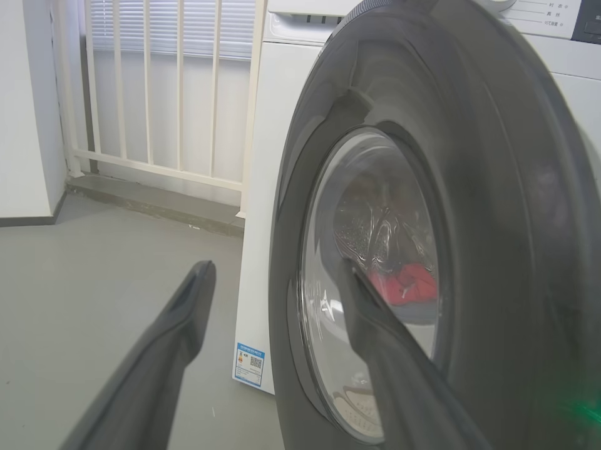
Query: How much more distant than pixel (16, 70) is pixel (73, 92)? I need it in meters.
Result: 0.346 metres
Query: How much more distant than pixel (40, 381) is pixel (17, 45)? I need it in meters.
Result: 0.500 metres
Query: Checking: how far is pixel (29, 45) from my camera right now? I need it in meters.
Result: 1.154 metres
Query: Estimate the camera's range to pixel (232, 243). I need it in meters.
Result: 1.437 metres
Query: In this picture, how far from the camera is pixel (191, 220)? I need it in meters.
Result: 1.522 metres
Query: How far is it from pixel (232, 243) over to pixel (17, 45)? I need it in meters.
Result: 1.202 metres
